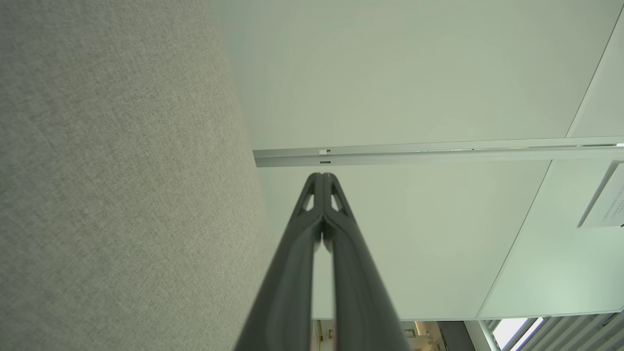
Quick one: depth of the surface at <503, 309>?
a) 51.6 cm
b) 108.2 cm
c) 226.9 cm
b) 108.2 cm
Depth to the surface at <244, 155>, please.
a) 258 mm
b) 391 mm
b) 391 mm
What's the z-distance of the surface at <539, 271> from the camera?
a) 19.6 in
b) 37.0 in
b) 37.0 in
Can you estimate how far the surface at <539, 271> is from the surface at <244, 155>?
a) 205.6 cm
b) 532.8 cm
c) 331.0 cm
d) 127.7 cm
d) 127.7 cm
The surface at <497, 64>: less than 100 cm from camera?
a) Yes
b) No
a) Yes
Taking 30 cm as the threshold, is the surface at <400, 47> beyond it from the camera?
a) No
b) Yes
b) Yes
